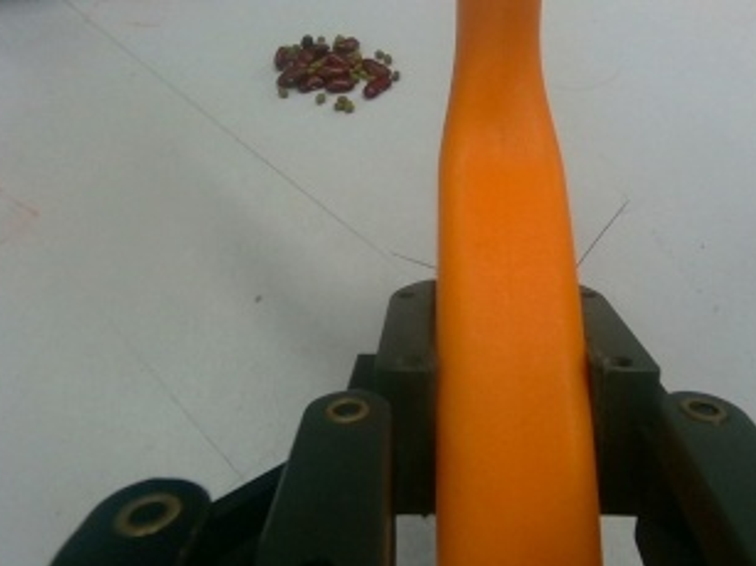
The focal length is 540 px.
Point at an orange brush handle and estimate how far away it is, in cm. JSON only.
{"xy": [520, 540], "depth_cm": 7.0}
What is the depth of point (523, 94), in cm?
11.4
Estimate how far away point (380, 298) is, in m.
0.21
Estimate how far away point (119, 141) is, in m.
0.25
